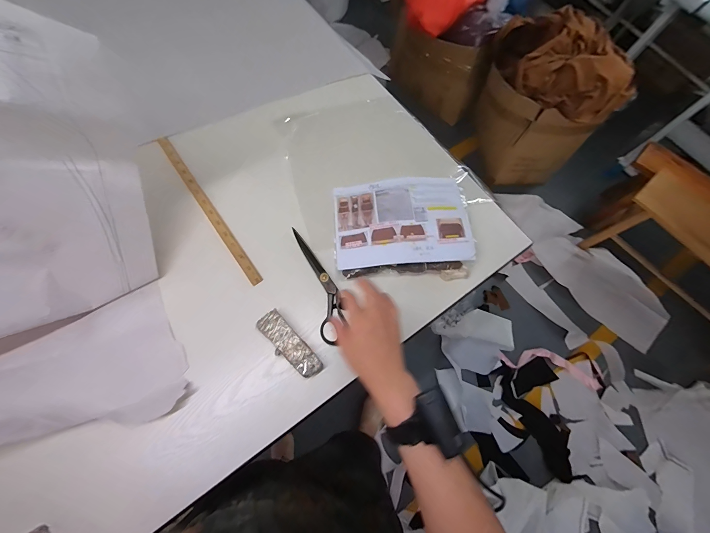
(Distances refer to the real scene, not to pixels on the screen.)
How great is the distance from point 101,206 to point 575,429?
203.8 cm

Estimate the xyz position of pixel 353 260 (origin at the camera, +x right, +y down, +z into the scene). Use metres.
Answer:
(-0.004, -0.012, 0.659)

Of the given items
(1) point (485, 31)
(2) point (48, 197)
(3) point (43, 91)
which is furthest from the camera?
(1) point (485, 31)

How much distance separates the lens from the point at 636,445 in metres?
1.50

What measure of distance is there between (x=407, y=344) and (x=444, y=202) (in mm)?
924

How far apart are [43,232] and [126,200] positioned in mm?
121

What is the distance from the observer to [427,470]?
342 mm

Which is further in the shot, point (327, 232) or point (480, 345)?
point (480, 345)

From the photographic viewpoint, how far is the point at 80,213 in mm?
499

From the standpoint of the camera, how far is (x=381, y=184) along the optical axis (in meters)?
0.73

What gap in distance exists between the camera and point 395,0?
7.233ft

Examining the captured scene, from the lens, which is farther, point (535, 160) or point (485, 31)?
point (535, 160)

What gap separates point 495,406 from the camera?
143.6 centimetres

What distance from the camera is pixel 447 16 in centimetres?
151.5

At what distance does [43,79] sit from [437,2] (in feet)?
5.70

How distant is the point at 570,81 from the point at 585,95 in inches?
3.40

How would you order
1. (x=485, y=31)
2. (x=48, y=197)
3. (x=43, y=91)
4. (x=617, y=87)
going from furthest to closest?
(x=485, y=31)
(x=617, y=87)
(x=48, y=197)
(x=43, y=91)

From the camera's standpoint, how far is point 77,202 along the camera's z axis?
489 millimetres

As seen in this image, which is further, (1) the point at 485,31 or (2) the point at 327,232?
(1) the point at 485,31

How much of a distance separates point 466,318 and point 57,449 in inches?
58.04

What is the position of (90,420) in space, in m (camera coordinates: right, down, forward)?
(-0.405, 0.235, 0.468)

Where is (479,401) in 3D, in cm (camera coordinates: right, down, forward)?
(58.3, 63.3, 143.8)

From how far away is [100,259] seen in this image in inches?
21.45
